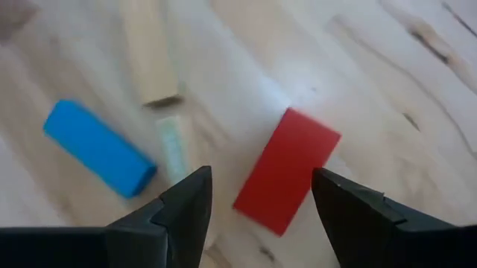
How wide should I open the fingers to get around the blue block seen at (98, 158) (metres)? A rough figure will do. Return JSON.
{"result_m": 0.03}
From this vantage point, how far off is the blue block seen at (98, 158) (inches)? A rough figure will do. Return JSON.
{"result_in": 6}
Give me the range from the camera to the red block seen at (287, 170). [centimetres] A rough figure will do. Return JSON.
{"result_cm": 12}
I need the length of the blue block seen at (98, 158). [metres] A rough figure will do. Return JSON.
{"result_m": 0.08}
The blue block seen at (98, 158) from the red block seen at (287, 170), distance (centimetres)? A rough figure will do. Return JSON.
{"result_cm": 12}
